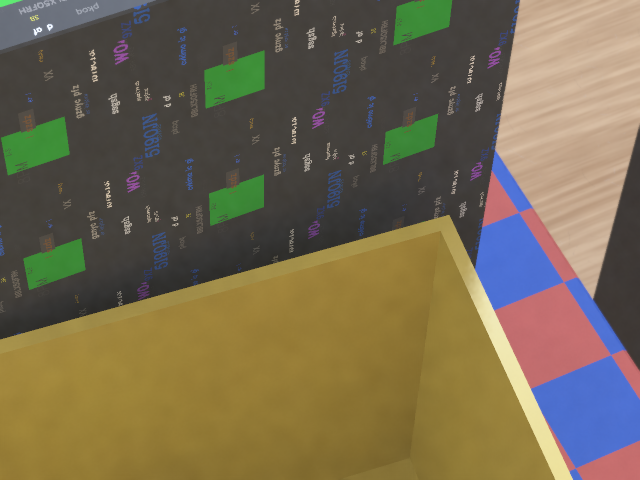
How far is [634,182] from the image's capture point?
53.99 inches

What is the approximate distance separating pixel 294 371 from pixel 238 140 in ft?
0.391

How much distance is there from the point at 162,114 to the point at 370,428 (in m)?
0.218

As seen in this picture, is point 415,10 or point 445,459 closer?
point 415,10

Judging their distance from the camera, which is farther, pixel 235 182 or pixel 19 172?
pixel 235 182

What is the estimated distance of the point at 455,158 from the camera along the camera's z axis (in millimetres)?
688

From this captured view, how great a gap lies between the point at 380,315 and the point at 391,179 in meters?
0.051

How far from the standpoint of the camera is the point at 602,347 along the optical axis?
0.838m

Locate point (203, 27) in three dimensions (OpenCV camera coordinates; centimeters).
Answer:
(-3.4, -6.2, 56.9)

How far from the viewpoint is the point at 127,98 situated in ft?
1.904

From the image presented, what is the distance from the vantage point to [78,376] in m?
0.660

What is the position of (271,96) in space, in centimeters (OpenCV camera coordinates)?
(-1.5, -4.5, 61.1)

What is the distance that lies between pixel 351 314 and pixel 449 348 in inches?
1.47

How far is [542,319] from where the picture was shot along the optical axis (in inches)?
33.26

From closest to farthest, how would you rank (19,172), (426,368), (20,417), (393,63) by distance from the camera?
(19,172) → (393,63) → (20,417) → (426,368)

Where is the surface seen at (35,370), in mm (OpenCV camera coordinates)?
(-95, 44, 648)

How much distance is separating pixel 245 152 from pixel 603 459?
0.257m

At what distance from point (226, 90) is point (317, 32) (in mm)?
33

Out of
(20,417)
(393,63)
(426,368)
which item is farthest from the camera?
(426,368)

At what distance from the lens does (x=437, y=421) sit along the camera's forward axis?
29.11 inches

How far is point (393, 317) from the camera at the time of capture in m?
0.701

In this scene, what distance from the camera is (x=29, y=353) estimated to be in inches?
25.12

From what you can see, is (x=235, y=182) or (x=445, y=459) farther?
(x=445, y=459)
